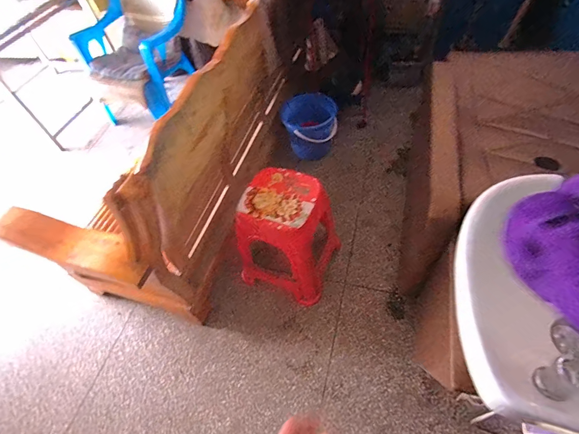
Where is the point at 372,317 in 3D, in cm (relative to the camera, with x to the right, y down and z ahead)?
(33.4, 40.7, 135.7)

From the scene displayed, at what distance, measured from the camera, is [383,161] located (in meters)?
1.810

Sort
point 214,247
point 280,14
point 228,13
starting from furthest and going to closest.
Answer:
point 228,13 → point 280,14 → point 214,247

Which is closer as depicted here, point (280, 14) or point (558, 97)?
point (558, 97)

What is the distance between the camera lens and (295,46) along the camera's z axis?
5.779 feet

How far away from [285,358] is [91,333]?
0.855 meters

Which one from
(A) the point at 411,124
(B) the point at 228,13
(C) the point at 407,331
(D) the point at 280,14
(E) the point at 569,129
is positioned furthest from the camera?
(B) the point at 228,13

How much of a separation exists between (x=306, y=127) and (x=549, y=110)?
1.009 meters

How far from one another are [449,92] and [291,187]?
23.33 inches

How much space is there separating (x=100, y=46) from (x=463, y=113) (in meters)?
2.244

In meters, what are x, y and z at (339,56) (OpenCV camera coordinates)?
(0.277, -0.884, 1.853)

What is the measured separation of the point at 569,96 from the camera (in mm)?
1078

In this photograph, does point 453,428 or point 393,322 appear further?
point 393,322

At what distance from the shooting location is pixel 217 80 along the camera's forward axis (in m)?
0.974

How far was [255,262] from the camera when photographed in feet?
4.620

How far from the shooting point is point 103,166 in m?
2.334

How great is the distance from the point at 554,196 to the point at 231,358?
127.7cm

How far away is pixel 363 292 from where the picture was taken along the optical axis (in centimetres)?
141.9

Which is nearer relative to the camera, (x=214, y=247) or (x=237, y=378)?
(x=237, y=378)

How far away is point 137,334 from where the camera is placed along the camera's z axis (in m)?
1.419

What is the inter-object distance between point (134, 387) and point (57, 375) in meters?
0.336

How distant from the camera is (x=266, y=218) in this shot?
1.139 metres

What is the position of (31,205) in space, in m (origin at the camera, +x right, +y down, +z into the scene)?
(-1.587, -0.069, 2.069)
